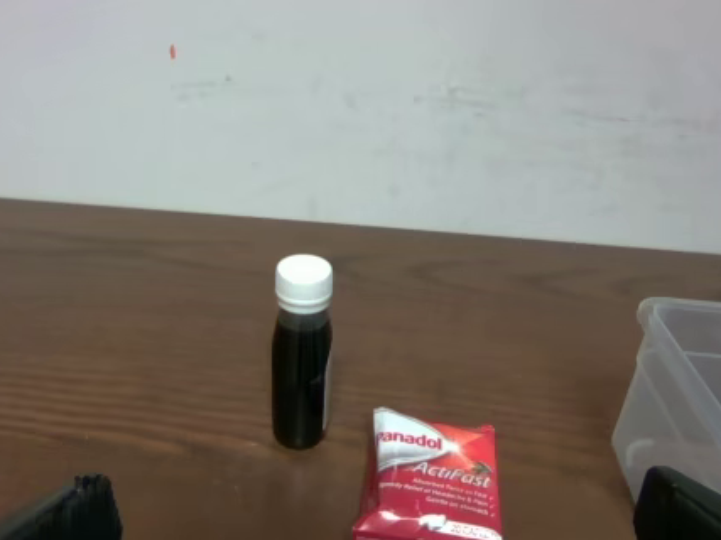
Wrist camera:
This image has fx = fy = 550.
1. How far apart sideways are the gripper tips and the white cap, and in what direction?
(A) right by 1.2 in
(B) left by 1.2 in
B
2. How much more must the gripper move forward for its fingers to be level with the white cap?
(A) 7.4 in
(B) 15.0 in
A
